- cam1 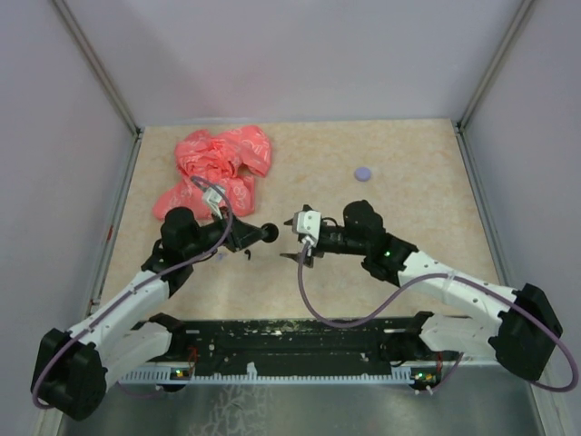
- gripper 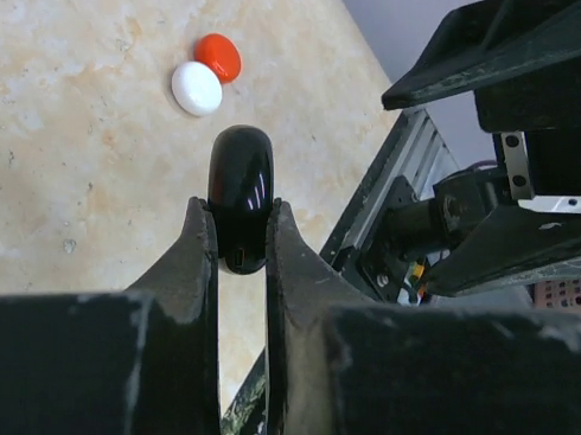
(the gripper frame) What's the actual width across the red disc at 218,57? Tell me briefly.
roughly 48 millimetres
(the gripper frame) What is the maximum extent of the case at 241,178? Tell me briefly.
close to 46 millimetres
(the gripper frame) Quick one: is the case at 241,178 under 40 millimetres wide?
yep
